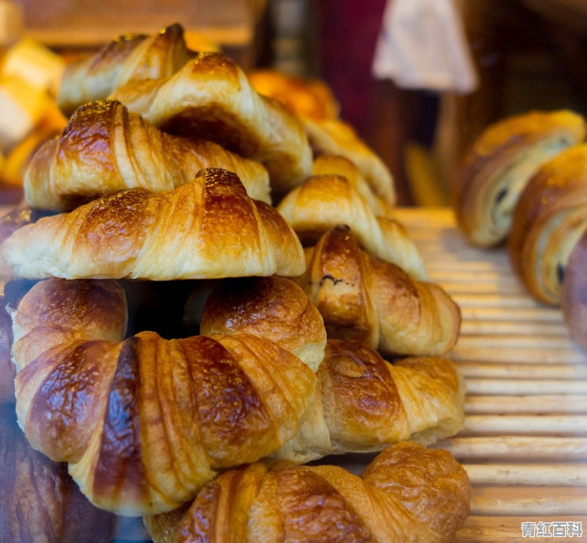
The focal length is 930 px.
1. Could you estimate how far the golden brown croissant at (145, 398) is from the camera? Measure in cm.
37.6
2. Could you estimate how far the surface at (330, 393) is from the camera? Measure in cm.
44.7
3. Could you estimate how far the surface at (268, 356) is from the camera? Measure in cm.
40.7
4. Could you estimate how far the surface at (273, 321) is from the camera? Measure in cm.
42.5
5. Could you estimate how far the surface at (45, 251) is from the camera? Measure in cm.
42.6
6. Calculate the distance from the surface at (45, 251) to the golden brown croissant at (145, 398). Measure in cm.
9.5
